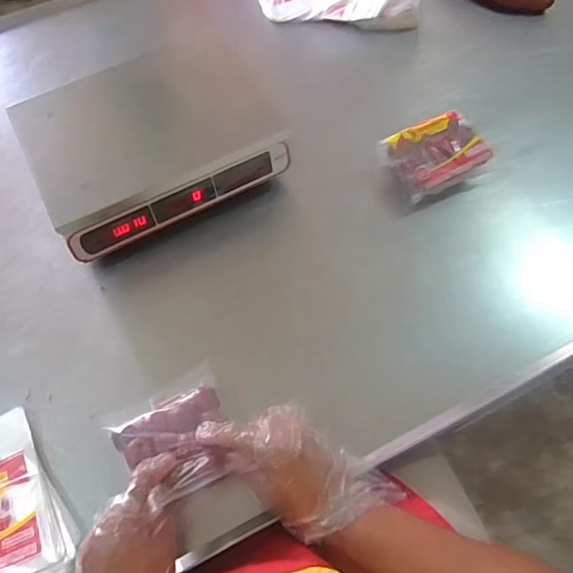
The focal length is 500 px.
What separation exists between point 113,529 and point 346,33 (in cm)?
88.3

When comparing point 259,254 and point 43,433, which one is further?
point 259,254

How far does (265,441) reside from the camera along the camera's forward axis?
1.694ft

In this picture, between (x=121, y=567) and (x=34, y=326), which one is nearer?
(x=121, y=567)

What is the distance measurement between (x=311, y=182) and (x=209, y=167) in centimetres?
16.6

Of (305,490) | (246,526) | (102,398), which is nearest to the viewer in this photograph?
(305,490)

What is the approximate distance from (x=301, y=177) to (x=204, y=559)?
0.534 m

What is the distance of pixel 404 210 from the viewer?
0.787 meters

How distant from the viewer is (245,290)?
74.2cm

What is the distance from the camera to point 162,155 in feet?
2.313

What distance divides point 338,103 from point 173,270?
383 millimetres

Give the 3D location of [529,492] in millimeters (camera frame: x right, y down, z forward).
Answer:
(605, 518, 1331)

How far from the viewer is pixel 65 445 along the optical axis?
59.4 cm

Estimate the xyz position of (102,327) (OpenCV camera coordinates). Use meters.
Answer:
(-0.256, 0.055, 0.674)

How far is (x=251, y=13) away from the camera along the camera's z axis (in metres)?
0.952

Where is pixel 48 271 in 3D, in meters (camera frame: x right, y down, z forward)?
(-0.347, -0.021, 0.700)

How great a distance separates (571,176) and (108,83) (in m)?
0.716

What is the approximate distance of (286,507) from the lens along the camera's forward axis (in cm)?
51.9

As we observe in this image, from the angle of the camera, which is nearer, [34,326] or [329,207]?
[34,326]

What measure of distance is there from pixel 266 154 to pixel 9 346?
1.459 feet

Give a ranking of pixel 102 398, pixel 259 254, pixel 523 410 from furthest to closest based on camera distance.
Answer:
pixel 523 410 → pixel 259 254 → pixel 102 398

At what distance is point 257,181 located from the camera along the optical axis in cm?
74.8

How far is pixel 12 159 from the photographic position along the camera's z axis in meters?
0.820
